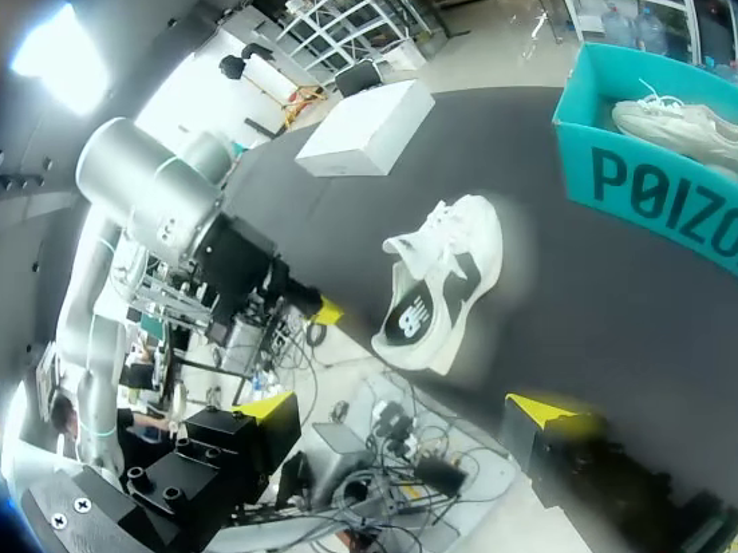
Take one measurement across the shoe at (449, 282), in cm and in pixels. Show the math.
Physical size ≈ 14.5 cm
Opposite edges: (393, 276), (491, 288)
Size in the image = √((491 - 393)² + (288 - 276)²) = 99 px
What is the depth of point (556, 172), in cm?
40.4
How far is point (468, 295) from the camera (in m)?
0.39
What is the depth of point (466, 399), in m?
0.38
